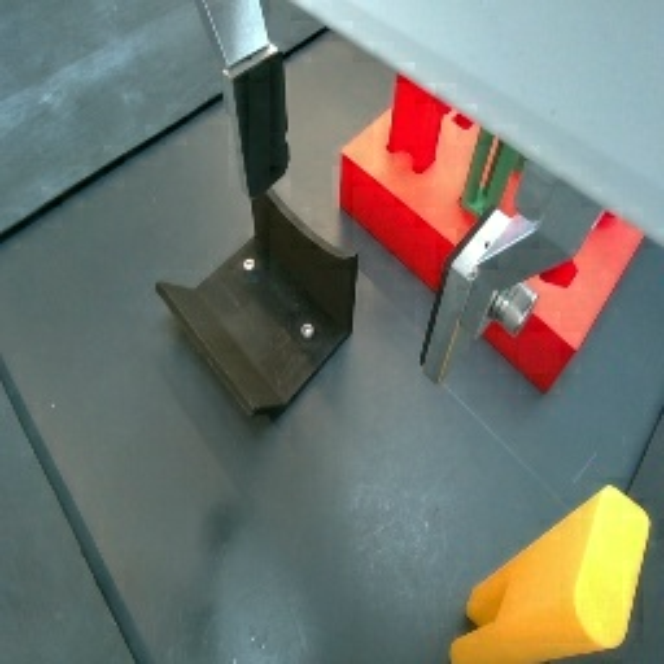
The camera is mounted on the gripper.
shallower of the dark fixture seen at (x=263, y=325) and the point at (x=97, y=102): The dark fixture seen at (x=263, y=325)
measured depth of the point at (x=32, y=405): 0.312 m
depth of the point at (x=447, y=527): 0.276 m
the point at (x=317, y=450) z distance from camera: 0.300 m
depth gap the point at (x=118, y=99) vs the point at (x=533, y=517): 0.152 m
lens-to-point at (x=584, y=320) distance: 0.289 m
